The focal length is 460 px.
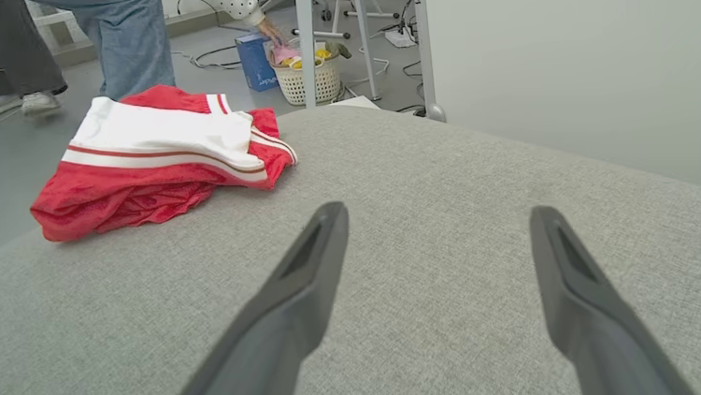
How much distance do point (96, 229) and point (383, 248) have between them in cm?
24.4

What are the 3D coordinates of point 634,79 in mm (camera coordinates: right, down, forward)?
(325, -136, 481)

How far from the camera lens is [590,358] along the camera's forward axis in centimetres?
7.0

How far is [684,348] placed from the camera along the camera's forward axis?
0.19m

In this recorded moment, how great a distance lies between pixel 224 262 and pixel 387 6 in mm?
2451

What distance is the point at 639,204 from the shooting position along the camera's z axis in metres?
0.29

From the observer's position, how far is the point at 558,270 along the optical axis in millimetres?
83

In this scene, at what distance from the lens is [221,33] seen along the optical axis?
262.1 cm

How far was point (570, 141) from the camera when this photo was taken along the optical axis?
590 mm

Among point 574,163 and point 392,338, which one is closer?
point 392,338

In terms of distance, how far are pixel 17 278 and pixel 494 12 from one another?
0.58m

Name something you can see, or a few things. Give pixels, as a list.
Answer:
- white basket (328,81)

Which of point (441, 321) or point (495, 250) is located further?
point (495, 250)

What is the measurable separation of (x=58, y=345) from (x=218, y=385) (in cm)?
28.7

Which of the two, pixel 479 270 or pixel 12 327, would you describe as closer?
pixel 479 270

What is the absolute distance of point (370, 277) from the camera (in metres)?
0.28

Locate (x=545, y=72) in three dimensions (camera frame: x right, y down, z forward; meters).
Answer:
(0.257, -0.165, 0.572)

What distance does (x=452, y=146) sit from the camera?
1.348ft
